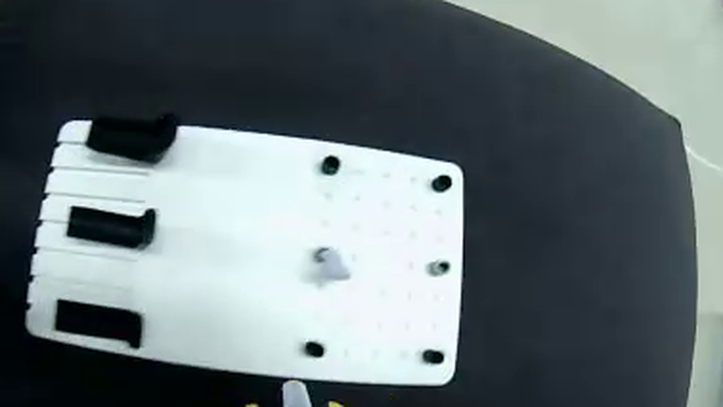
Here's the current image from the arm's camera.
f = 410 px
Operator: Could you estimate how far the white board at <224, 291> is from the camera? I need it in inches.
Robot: 9.8 inches.
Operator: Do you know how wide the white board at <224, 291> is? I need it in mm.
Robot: 156 millimeters.
